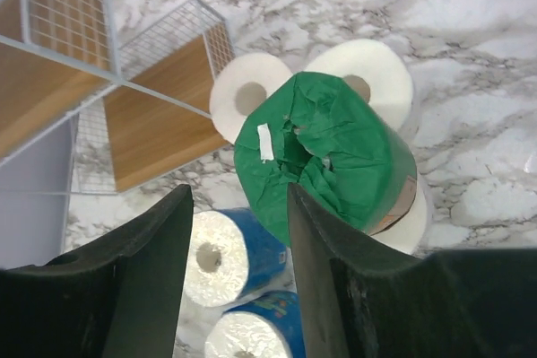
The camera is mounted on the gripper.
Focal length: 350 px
To back away from the white roll near (368, 65), should the gripper move toward the left or right side of the image?
A) right
B) left
B
If they were exactly equal in size, which would fill more of the frame: the white roll near (368, 65) or the green-wrapped paper towel roll near (315, 135)?
A) the white roll
B) the green-wrapped paper towel roll
B
Trimming the image upward from its lower edge, which of the white roll near (368, 65) or the green-wrapped paper towel roll near (315, 135) is the first to be trimmed off?
A) the green-wrapped paper towel roll
B) the white roll
A
If the gripper needs to reach the green-wrapped paper towel roll near (315, 135), does it go left or right from the camera's viewpoint?
A) right
B) left
A
If you slide a card upward over the picture from the bottom, which of the white roll near (368, 65) or the green-wrapped paper towel roll near (315, 135) disappears sooner?
A) the white roll
B) the green-wrapped paper towel roll
B
The white roll near (368, 65) would end up on which side, right or left, if the picture were turned through 180°?
A) right
B) left
B
